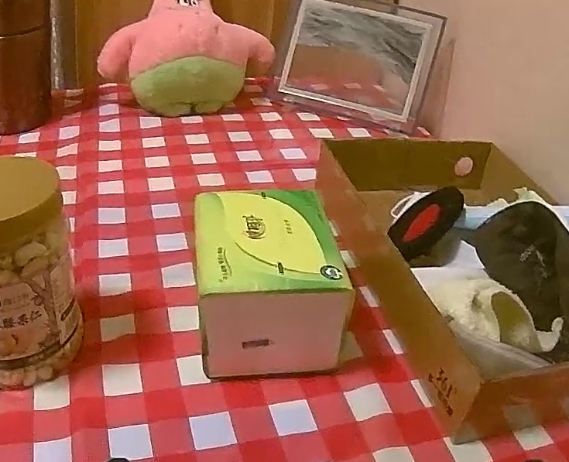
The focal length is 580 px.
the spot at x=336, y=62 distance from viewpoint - 0.771 m
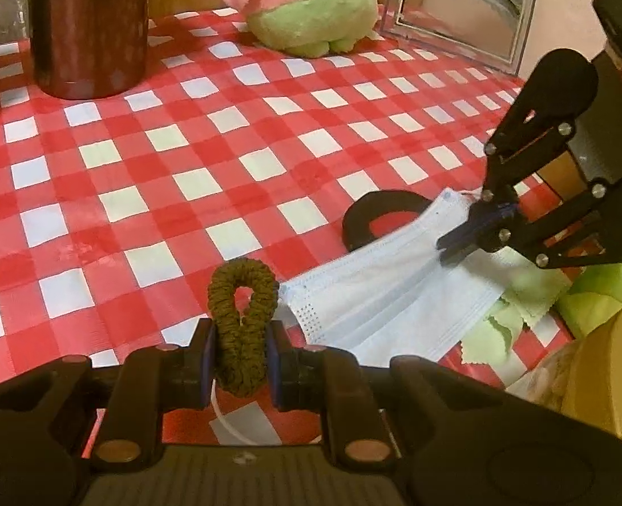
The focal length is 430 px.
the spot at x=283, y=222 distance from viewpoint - 0.276 m
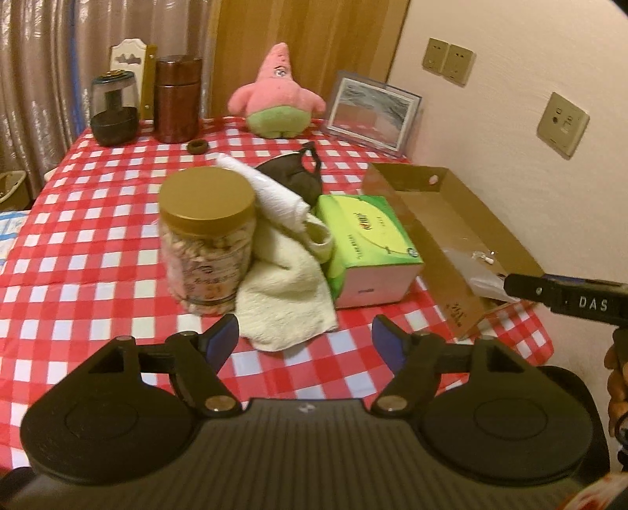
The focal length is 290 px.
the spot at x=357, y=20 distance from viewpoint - 0.595 m
